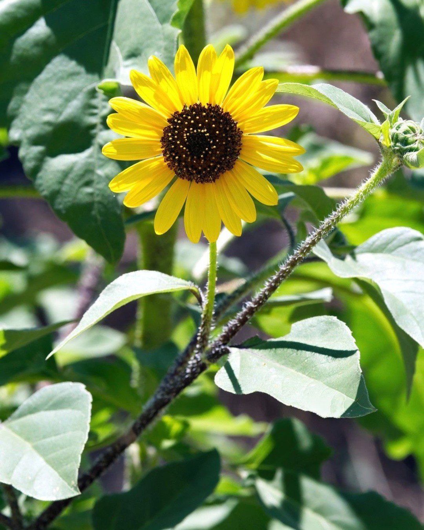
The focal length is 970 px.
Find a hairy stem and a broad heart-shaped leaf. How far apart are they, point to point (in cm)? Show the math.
Hairy stem: pixel (307, 247), depth ≈ 36.3 cm
Broad heart-shaped leaf: pixel (302, 370), depth ≈ 35.1 cm
Gap in the image plane ≈ 4.5 cm
Depth gap = 36.3 − 35.1 = 1.2 cm
Distance = √(gap in the image plane² + depth gap²) = √(4.5² + 1.2²) = 4.7 cm
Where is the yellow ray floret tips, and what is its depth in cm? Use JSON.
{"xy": [201, 143], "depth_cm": 40.3}
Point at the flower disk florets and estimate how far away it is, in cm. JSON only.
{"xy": [201, 142], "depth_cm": 40.3}
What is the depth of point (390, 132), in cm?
35.8
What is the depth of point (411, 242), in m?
0.40
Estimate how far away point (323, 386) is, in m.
0.34
